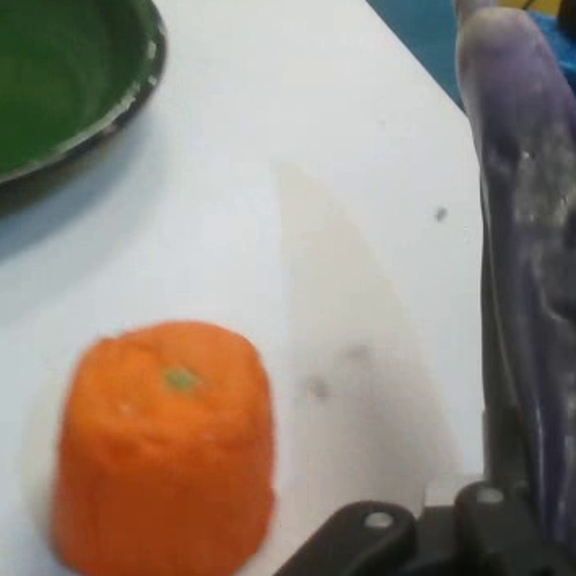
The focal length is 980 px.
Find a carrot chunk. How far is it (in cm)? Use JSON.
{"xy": [165, 456], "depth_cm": 22.9}
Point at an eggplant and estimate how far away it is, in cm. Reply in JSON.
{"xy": [568, 326], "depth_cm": 17.0}
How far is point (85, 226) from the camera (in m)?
0.353
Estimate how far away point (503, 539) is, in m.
0.123
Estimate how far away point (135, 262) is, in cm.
34.2
